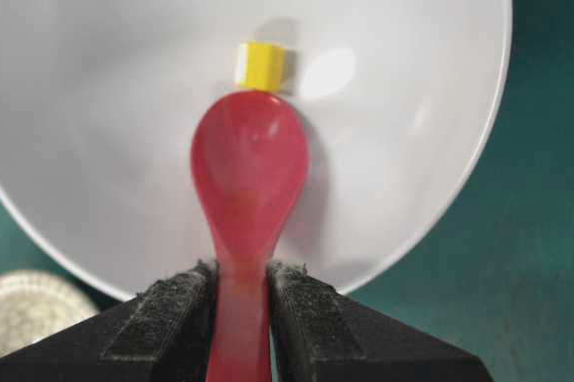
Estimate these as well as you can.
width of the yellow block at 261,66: 1.7 centimeters
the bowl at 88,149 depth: 21.7 centimeters
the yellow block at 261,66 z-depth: 21.5 centimeters
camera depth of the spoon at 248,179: 20.6 centimeters
